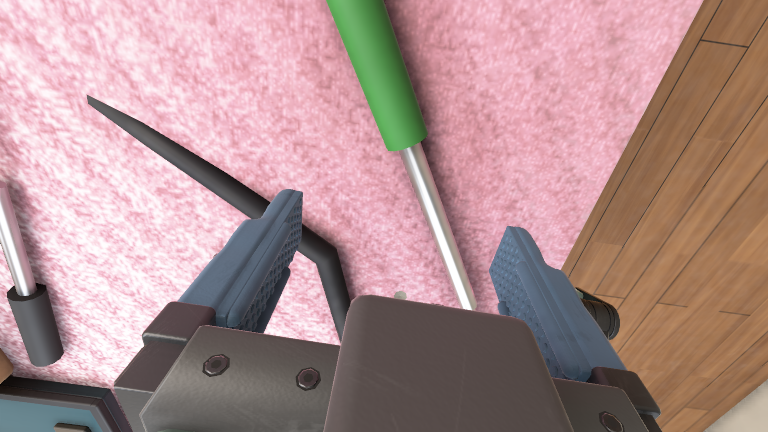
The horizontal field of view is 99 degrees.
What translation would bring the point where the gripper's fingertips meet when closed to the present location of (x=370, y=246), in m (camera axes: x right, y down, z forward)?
(-0.017, 0.011, 0.050)

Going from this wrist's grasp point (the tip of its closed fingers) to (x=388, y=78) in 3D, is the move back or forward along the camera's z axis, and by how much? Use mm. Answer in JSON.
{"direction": "back", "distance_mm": 19}

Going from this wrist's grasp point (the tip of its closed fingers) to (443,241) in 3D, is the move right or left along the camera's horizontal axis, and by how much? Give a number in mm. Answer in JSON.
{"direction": "right", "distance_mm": 26}

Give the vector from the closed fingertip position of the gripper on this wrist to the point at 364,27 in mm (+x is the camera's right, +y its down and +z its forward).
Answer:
(-16, -83, -28)

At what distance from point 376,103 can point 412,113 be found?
0.055 feet

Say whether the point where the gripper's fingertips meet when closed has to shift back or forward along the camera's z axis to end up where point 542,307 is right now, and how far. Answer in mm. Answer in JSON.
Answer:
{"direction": "back", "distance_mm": 50}

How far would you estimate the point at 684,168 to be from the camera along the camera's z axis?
37.55 inches

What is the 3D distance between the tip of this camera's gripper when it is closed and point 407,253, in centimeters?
5.4

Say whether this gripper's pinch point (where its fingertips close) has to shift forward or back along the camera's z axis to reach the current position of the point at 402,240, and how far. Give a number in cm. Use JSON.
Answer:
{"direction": "forward", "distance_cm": 4.7}

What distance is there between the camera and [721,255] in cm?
109.9

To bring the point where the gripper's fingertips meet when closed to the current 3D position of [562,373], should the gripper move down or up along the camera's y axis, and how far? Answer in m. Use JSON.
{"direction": "down", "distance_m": 0.038}

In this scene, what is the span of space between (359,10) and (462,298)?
16.6 cm

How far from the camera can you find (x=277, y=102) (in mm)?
165

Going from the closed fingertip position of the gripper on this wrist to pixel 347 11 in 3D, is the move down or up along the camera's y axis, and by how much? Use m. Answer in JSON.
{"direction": "up", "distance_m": 0.088}

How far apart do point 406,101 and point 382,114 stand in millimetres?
12

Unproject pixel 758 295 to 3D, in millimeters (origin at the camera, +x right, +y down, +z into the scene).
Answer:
(1346, 286, 1176)

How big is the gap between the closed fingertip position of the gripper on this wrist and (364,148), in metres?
0.05

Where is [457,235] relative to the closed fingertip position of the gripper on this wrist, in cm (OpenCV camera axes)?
(3.7, 0.4, 4.2)

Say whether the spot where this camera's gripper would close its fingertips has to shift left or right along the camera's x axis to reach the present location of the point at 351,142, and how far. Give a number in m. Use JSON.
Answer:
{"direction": "left", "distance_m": 0.025}

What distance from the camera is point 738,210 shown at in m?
1.01
